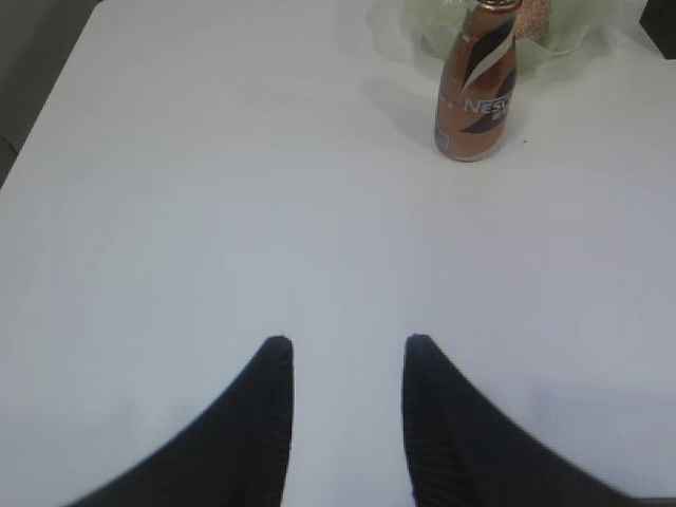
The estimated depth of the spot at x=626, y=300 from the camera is 37 cm.
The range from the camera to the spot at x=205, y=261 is 41 cm.
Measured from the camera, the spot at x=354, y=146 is 48 cm away.
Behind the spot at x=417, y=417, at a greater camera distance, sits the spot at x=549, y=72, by 43 cm.
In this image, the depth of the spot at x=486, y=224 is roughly 41 cm.
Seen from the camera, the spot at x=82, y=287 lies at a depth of 40 cm.
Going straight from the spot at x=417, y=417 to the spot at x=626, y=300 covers 33 cm.
